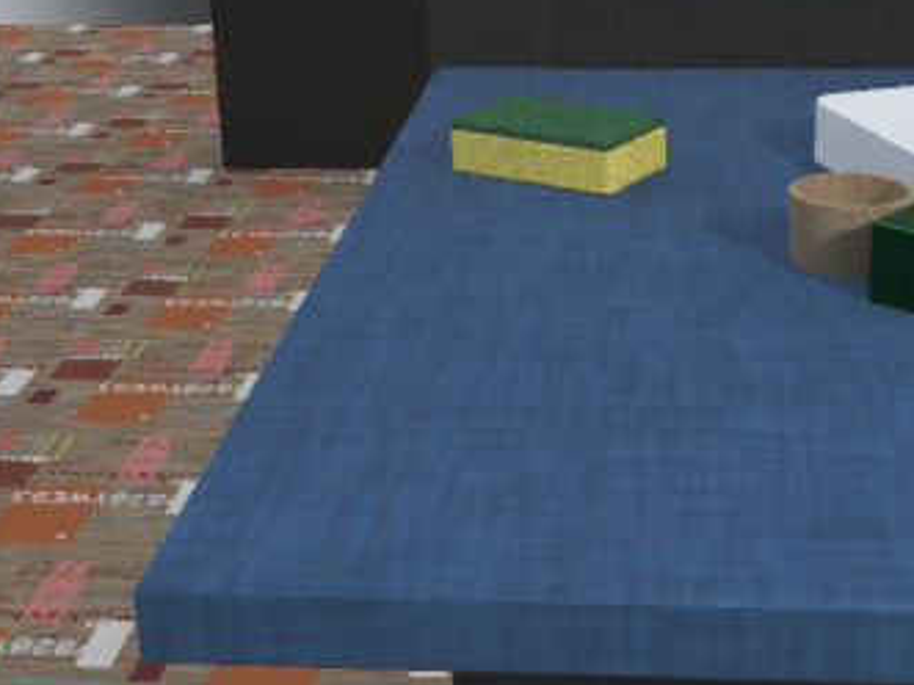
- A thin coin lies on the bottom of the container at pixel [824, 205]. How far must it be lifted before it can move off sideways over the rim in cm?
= 2.7
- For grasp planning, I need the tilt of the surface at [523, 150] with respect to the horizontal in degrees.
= 89
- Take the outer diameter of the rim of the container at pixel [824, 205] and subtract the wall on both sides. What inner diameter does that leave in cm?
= 5.4
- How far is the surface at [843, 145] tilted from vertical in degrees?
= 0
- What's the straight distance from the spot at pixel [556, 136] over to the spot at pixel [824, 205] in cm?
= 19.7
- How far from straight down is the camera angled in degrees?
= 69
